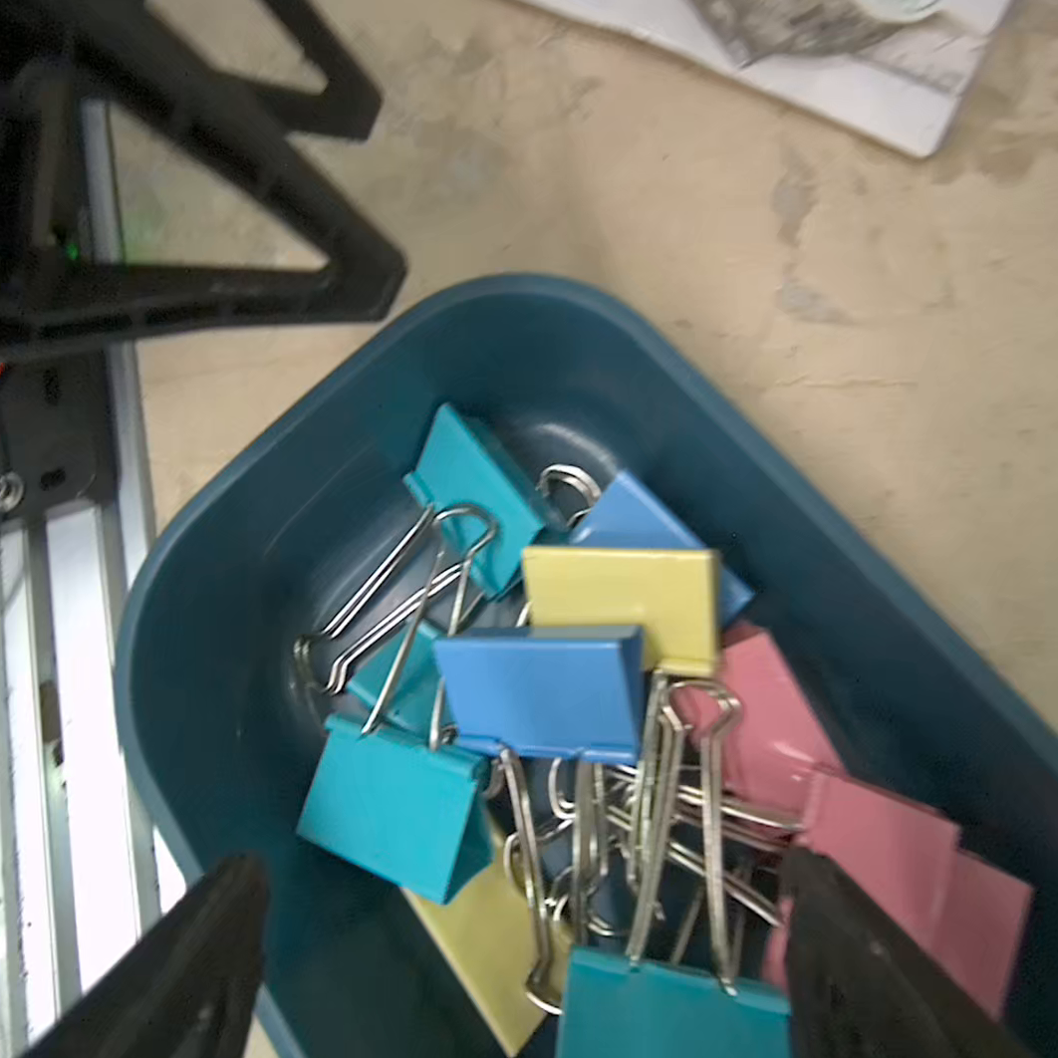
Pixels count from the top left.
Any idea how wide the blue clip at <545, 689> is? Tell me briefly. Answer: It's about 0.034 meters across.
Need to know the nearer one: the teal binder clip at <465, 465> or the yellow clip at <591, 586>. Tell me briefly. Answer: It looks like the yellow clip is nearer.
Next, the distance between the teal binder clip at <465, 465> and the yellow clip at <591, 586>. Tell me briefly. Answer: The distance is about 0.056 meters.
